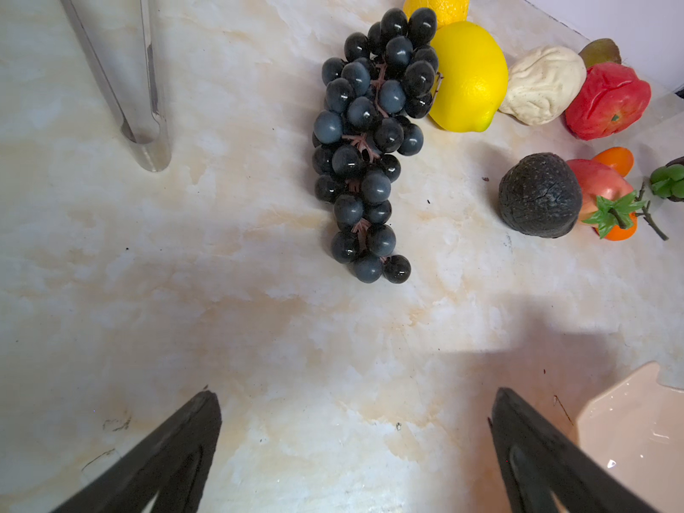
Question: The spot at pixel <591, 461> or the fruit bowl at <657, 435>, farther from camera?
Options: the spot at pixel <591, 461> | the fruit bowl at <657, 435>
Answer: the fruit bowl at <657, 435>

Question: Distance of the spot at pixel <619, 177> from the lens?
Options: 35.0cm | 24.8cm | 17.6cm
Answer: 24.8cm

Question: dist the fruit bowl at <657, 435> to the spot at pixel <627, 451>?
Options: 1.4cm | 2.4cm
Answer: 2.4cm

